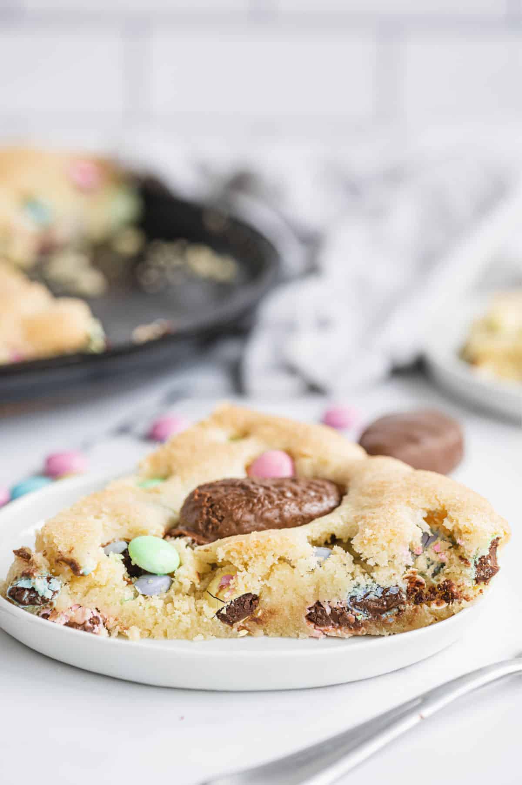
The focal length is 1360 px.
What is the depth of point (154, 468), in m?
0.395
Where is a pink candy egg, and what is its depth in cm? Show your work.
Location: (272, 464)
Opposite edges: (246, 469), (292, 462)
Apparent size = sqrt((292 - 246)^2 + (469 - 462)^2) = 47 px
Physical size ≈ 1.3 cm
Depth = focal length * physical size / apparent size = 1360 * 1.3 / 47 = 37.6 cm
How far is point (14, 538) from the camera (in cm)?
37.5
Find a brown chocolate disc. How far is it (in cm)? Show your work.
Location: (417, 440)
Opposite edges: (363, 432), (463, 445)
Apparent size = sqrt((463 - 363)^2 + (445 - 432)^2) = 101 px
Physical size ≈ 3.3 cm
Depth = focal length * physical size / apparent size = 1360 * 3.3 / 101 = 44.4 cm
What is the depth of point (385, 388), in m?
0.543
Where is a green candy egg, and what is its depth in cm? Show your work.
Location: (154, 555)
Opposite edges: (128, 544), (179, 565)
Apparent size = sqrt((179 - 128)^2 + (565 - 544)^2) = 55 px
Physical size ≈ 1.4 cm
Depth = focal length * physical size / apparent size = 1360 * 1.4 / 55 = 34.6 cm
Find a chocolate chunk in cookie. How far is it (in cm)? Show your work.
Location: (256, 505)
Opposite edges: (180, 515), (341, 494)
Apparent size = sqrt((341 - 180)^2 + (515 - 494)^2) = 162 px
Physical size ≈ 4.3 cm
Depth = focal length * physical size / apparent size = 1360 * 4.3 / 162 = 36.1 cm
